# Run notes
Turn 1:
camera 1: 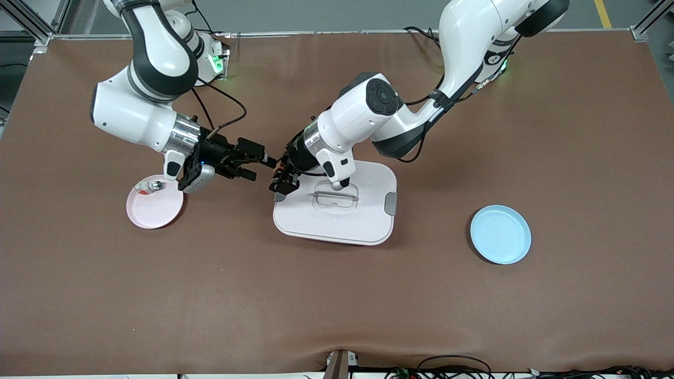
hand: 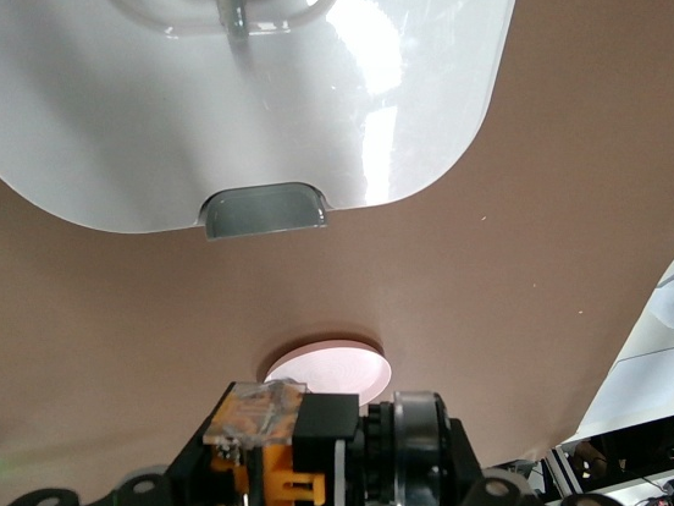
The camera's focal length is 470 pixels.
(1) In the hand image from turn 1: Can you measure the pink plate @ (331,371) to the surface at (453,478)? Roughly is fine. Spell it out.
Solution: Fifty-three centimetres.
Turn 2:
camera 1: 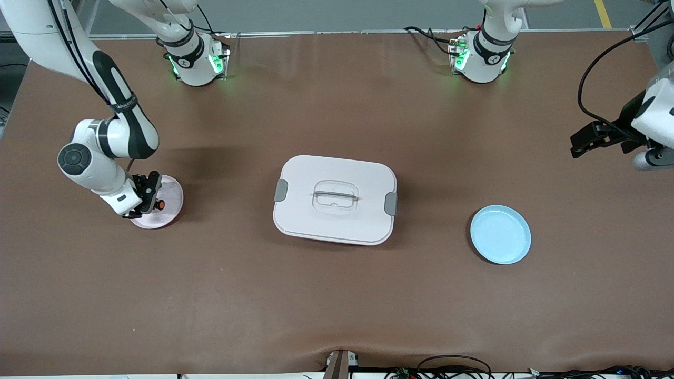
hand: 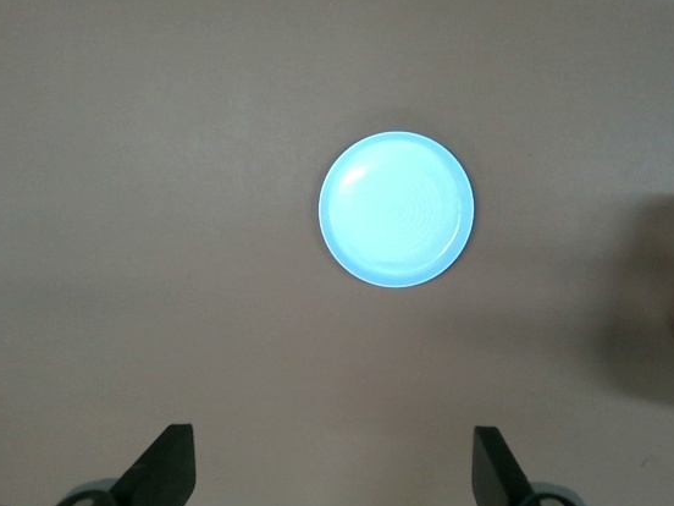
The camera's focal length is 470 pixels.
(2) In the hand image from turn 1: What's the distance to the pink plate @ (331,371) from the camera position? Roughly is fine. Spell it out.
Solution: Sixty-four centimetres.
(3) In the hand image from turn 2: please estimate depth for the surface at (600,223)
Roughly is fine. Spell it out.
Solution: Fifty-five centimetres.
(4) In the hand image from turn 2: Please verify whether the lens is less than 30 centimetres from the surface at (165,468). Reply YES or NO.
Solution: YES.
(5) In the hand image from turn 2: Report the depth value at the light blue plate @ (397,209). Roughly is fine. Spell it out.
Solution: Fifty-eight centimetres.
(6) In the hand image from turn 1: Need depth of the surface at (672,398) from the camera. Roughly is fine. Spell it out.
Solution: One hundred centimetres.
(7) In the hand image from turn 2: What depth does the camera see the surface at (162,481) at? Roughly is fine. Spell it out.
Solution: Thirteen centimetres.
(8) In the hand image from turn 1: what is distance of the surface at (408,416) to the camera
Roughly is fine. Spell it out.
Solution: Thirteen centimetres.
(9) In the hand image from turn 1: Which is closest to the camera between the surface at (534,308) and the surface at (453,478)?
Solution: The surface at (453,478).
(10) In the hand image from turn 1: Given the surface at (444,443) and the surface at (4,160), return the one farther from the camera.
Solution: The surface at (4,160).
